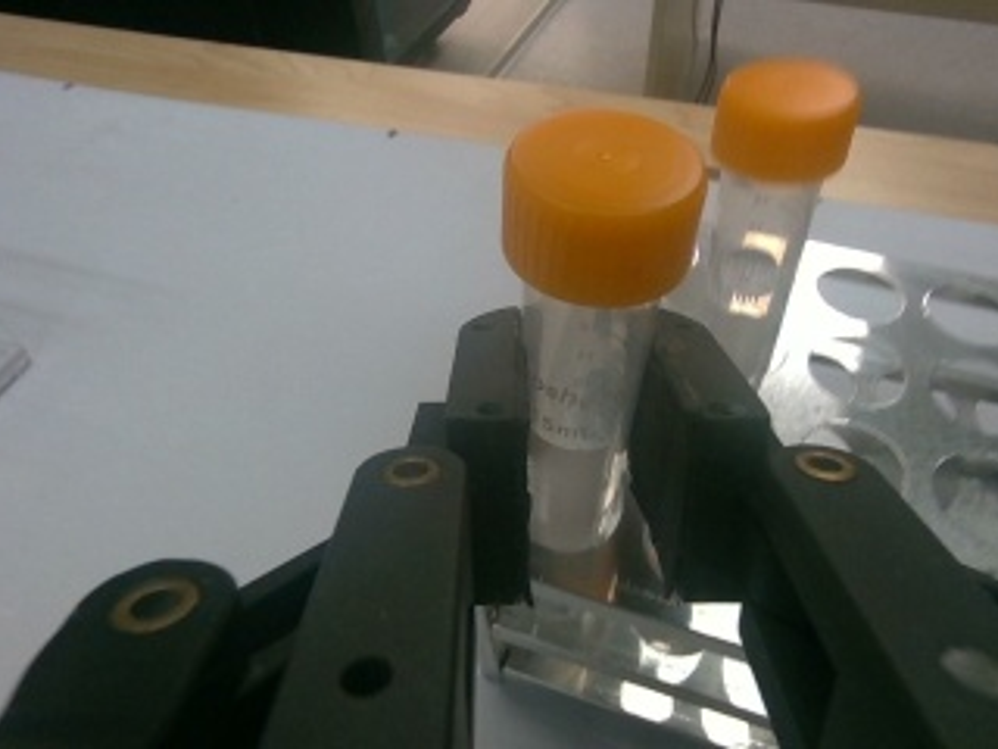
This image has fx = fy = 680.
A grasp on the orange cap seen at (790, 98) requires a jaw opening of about 2.0 cm.
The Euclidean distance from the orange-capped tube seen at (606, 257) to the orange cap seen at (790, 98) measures 5.4 cm.
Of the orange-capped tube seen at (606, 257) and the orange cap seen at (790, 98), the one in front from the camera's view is the orange-capped tube.
